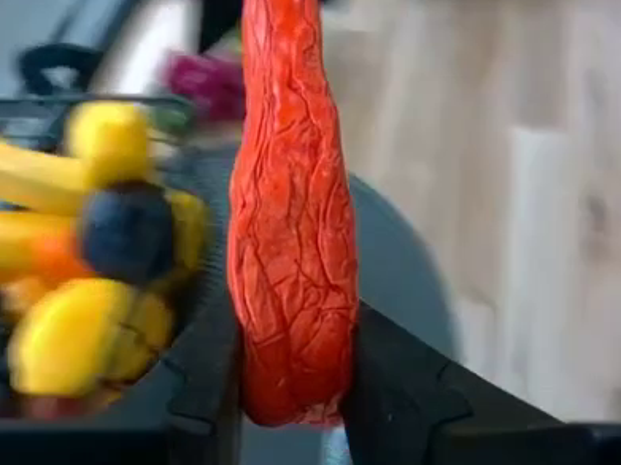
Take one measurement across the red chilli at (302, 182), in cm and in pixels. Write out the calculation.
Actual size ≈ 2.2 cm
Edge pixels: (231, 185), (347, 181)
Apparent size = √((347 - 231)² + (185 - 181)²) = 116 px
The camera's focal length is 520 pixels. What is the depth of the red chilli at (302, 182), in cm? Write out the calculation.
Distance = focal length × actual size / apparent size = 520 × 2.2 / 116 = 9.9 cm
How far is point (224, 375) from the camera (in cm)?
7.1
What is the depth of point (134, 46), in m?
0.56
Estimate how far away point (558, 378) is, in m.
0.28
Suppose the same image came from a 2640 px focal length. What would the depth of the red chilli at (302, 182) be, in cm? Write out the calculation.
Distance = focal length × actual size / apparent size = 2640 × 2.2 / 116 = 50.1 cm
